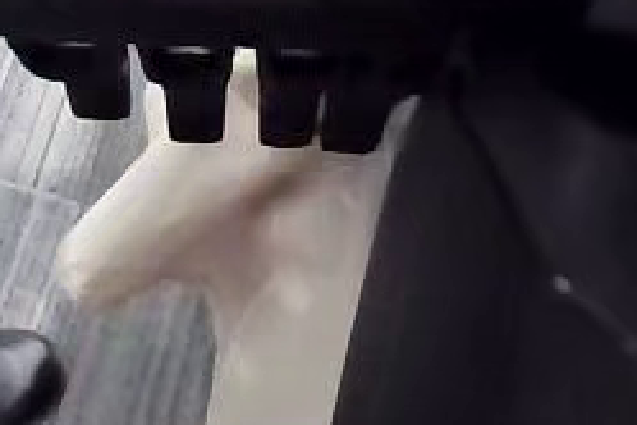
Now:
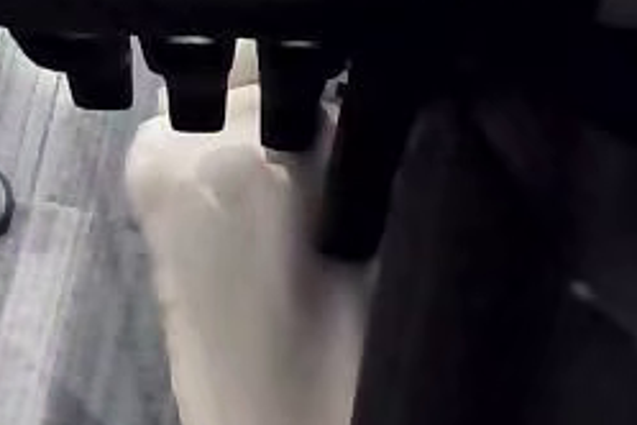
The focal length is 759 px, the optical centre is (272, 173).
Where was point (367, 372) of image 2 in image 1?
on the gripper
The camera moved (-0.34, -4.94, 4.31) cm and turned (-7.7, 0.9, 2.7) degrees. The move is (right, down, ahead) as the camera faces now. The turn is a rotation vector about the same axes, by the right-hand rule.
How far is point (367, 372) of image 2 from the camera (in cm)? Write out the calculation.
Match in image 1: it moves with the camera, so can't triangulate
Depth: about 6.2 cm
